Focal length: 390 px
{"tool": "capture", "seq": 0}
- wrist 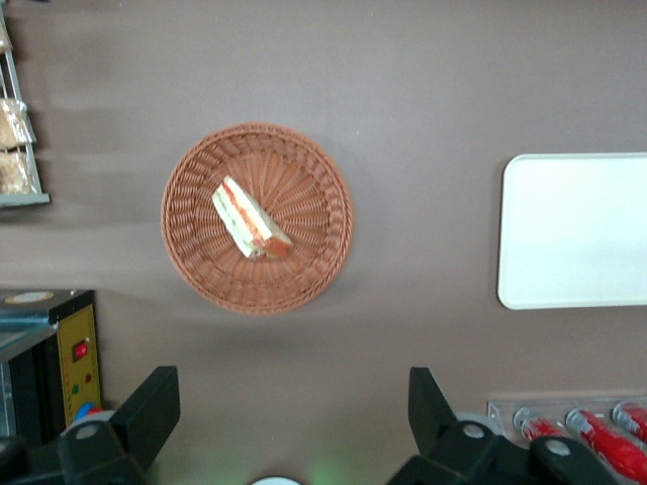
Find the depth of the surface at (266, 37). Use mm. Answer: 607 mm
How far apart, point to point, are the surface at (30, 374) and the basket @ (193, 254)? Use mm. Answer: 264 mm
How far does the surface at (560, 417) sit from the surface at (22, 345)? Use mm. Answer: 865 mm
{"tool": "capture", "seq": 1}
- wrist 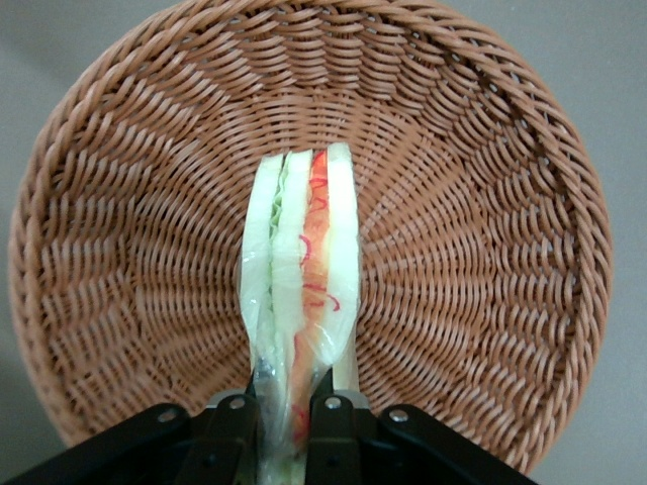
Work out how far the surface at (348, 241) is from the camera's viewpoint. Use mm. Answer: 154 mm
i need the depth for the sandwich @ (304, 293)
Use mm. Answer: 141 mm
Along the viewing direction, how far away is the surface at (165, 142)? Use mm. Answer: 216 mm
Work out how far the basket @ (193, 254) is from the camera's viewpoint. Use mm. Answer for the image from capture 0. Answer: 631 mm
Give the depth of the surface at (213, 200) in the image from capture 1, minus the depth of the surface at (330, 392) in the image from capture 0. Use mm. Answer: -474 mm
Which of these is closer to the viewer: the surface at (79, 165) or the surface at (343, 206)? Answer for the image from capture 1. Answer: The surface at (343, 206)
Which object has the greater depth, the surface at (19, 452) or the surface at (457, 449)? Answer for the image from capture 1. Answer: The surface at (19, 452)
